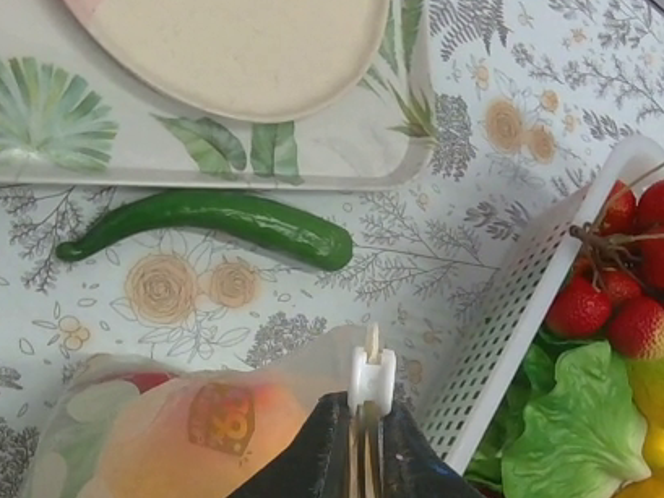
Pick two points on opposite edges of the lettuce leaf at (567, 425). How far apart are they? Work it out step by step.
True size ≈ 10.8 cm
Edges: (479, 464), (630, 399)
Apparent size = √((630 − 479)² + (464 − 399)²) = 164 px
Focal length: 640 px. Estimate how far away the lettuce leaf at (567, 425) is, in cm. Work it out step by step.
Depth = focal length × true size / apparent size = 640 × 10.8 / 164 = 42.1 cm
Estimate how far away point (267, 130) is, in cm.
37.7
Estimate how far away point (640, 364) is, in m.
0.413
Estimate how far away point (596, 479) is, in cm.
41.9
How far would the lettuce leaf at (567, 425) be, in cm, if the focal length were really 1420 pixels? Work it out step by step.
Depth = focal length × true size / apparent size = 1420 × 10.8 / 164 = 93.5 cm
